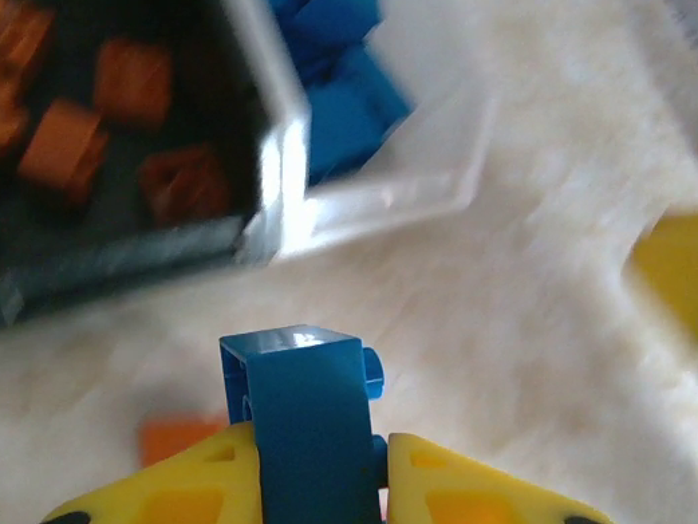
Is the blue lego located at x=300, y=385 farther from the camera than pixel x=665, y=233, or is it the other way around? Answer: pixel x=665, y=233
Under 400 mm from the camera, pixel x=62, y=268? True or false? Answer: true
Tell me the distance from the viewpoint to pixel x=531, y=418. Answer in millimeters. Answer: 308
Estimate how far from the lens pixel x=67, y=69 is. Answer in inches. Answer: 9.9
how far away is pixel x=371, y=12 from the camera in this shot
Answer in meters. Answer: 0.273
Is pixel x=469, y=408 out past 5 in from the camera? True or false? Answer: true
